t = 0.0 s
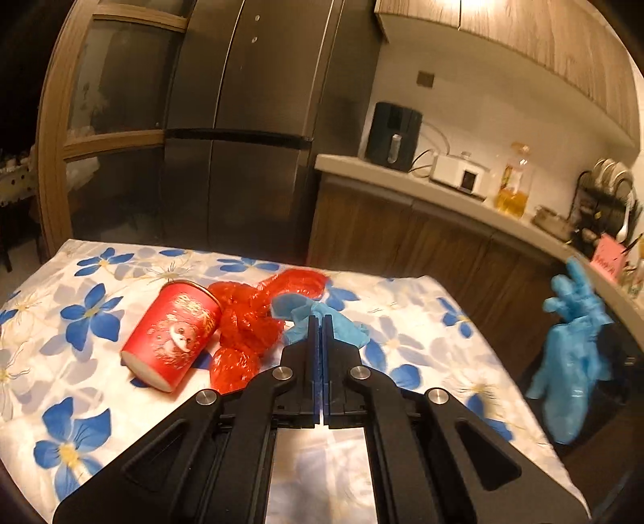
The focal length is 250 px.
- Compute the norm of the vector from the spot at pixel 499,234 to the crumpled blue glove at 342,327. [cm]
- Straight line: 77.6 cm.
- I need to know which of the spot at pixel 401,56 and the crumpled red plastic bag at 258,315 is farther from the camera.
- I'd go with the spot at pixel 401,56.
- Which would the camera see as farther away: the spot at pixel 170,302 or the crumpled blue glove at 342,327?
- The spot at pixel 170,302, it's more distant.
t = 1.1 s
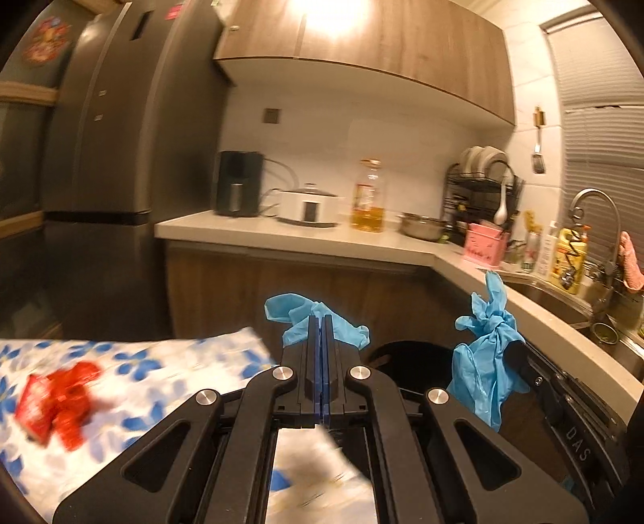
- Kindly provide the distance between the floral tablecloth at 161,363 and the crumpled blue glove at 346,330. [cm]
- Best guess: 38.5 cm.
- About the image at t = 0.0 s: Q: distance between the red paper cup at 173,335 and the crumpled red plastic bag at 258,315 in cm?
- 7.1 cm
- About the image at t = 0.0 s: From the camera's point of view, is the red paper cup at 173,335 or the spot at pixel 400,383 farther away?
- The spot at pixel 400,383 lies farther out.
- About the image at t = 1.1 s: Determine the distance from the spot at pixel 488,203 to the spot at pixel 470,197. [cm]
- About 12.1 cm apart.
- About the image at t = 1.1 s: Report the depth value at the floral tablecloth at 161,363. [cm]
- 34.4 cm or so.
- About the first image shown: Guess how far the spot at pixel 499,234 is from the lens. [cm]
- It's about 64.8 cm away.
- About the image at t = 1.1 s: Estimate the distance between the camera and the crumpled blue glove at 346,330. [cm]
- Depth: 13.2 cm.
